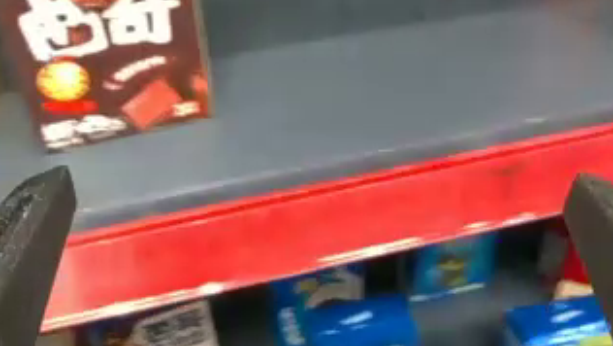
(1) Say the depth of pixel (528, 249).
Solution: Around 78.1cm.
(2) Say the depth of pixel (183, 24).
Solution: Around 29.1cm.
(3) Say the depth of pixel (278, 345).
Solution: Around 66.6cm.
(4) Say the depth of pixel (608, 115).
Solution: Around 33.0cm.
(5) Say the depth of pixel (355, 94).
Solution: Around 34.0cm.
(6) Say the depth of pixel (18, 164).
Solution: Around 29.5cm.
